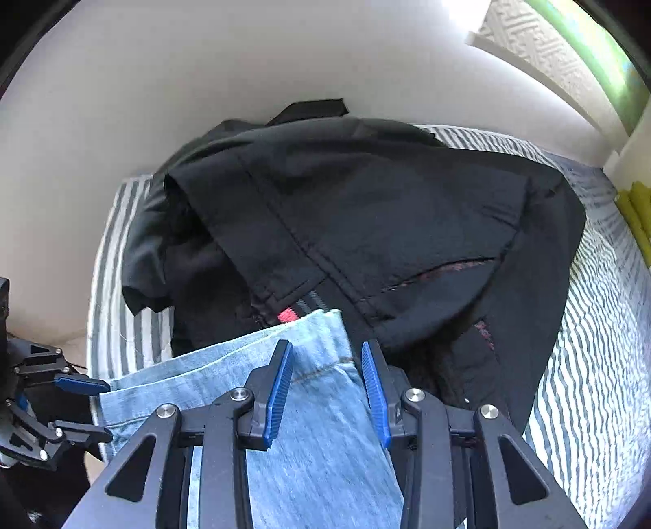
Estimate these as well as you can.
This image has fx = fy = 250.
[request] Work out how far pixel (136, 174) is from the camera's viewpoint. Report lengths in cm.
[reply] roughly 33.6 centimeters
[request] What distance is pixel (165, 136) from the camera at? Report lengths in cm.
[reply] roughly 31.2 centimeters
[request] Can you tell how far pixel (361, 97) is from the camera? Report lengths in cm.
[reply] roughly 35.9 centimeters
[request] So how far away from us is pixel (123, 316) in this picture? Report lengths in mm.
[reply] roughly 211 millimeters
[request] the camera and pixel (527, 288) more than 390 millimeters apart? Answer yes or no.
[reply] no
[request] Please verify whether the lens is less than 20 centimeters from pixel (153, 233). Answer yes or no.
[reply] yes
